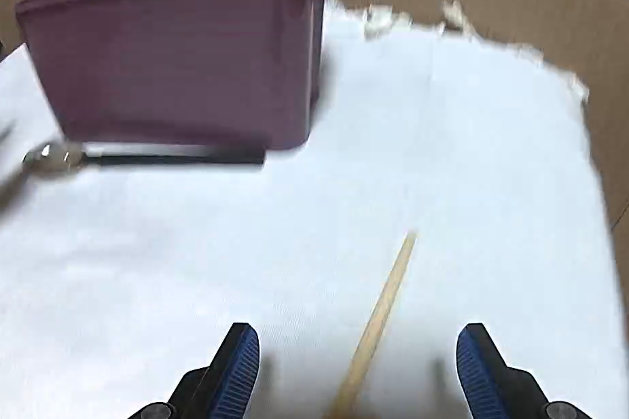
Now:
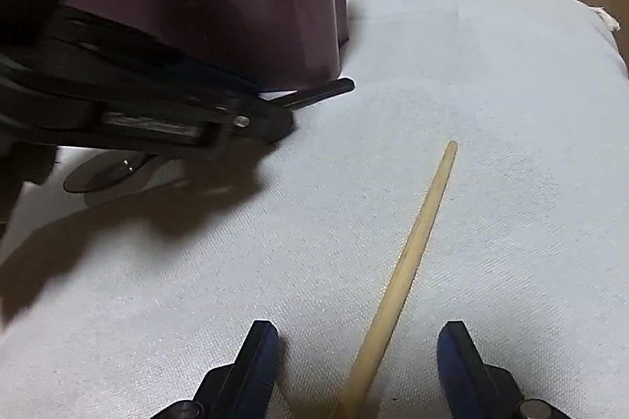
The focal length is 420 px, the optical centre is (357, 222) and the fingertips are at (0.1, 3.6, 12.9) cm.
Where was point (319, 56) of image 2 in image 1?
[290, 130]
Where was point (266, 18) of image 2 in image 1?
[241, 86]
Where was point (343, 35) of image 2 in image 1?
[314, 96]
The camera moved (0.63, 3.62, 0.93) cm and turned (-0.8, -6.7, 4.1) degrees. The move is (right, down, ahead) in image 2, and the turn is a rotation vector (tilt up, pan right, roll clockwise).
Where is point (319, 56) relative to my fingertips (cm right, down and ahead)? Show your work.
In image 1: (290, 130)
Lens distortion: too large to triangulate
Depth ≈ 21.7 cm
Right of the camera ≈ -2.1 cm
Down from the camera ≈ -9.1 cm
Offset = (right, down, depth) − fingertips = (-2.1, -9.1, 21.7) − (0.1, 3.6, 12.9) = (-2.2, -12.7, 8.8) cm
Would closing now pinch that exact spot? no
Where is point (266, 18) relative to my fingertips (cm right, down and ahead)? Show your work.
In image 1: (241, 86)
Lens distortion: too large to triangulate
Depth ≈ 19.7 cm
Right of the camera ≈ -4.7 cm
Down from the camera ≈ -10.6 cm
Offset = (right, down, depth) − fingertips = (-4.7, -10.6, 19.7) − (0.1, 3.6, 12.9) = (-4.8, -14.2, 6.8) cm
Would closing now pinch that exact spot? no
